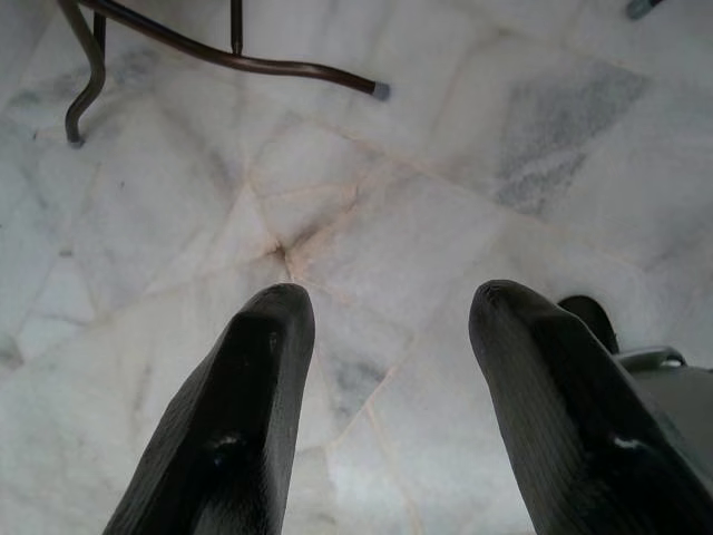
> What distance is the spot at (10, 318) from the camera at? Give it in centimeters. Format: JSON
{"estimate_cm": 93.4}
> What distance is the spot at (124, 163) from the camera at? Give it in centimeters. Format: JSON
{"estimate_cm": 89.4}
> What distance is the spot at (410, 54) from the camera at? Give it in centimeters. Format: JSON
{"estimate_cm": 74.2}
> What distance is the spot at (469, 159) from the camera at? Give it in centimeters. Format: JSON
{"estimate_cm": 69.4}
